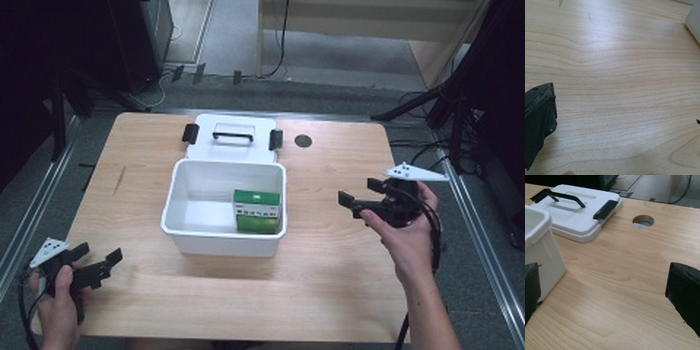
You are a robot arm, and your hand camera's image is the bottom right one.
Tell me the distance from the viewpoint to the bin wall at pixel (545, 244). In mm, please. About 221 millimetres
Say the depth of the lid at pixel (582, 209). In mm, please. About 391 millimetres
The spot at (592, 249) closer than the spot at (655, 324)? No
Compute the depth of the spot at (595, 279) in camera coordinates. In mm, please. About 292 millimetres
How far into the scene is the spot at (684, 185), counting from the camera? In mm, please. About 1686 millimetres
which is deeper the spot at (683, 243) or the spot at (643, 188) The spot at (643, 188)
